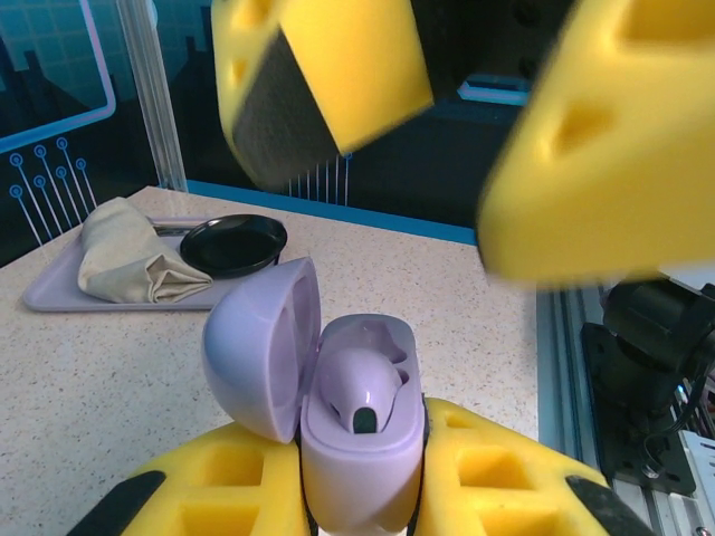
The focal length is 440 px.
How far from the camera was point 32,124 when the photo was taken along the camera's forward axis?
0.602 metres

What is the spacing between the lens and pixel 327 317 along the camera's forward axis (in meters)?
0.526

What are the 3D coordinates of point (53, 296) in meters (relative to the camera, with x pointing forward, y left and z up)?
(0.539, 0.381, -0.036)

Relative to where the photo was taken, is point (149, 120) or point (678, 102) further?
point (149, 120)

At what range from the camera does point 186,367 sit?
1.489ft

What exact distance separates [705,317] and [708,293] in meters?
0.019

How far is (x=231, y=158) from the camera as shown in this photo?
81.5 cm

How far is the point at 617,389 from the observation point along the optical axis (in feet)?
1.355

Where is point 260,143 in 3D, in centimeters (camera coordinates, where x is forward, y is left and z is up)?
(7.9, 1.8, 2.3)

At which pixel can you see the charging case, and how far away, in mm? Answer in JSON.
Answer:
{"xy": [360, 453], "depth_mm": 61}

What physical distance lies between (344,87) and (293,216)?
2.162 feet

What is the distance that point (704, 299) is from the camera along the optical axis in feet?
1.068

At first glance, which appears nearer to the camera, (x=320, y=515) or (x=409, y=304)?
(x=320, y=515)

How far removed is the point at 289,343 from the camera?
7.7cm

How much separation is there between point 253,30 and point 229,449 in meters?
0.070

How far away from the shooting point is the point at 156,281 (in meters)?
0.519

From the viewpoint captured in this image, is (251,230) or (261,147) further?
(251,230)

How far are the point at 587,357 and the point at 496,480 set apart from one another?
473 millimetres
